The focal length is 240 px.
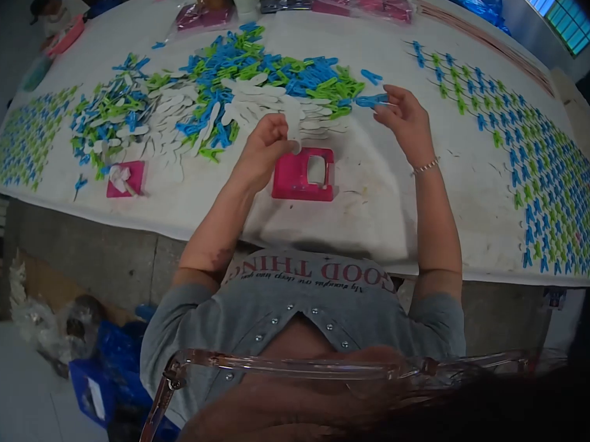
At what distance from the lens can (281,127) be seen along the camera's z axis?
351 mm

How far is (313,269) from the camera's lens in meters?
0.303

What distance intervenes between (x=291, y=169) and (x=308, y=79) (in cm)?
22.0

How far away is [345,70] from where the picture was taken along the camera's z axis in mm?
477

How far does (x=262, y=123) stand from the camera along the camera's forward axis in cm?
33.4

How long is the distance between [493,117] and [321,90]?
1.703 ft

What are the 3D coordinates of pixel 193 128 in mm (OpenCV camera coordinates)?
(-224, -209, 472)

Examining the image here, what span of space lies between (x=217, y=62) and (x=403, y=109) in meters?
0.429

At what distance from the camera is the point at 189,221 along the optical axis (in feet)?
1.648

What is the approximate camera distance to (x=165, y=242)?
4.018 ft

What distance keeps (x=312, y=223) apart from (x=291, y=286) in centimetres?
18.9

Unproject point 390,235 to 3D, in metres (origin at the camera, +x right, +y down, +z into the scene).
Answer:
(0.189, 0.029, 0.446)

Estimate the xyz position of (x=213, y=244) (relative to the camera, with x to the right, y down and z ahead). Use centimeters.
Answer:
(-13.0, 3.7, 36.6)

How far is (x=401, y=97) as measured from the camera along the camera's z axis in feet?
1.005

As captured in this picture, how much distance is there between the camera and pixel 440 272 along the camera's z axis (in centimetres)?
33.0

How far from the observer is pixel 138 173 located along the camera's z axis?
1.605ft

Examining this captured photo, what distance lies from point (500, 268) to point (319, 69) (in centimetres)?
65.0

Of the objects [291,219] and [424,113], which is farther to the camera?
[291,219]

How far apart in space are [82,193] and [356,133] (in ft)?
2.516
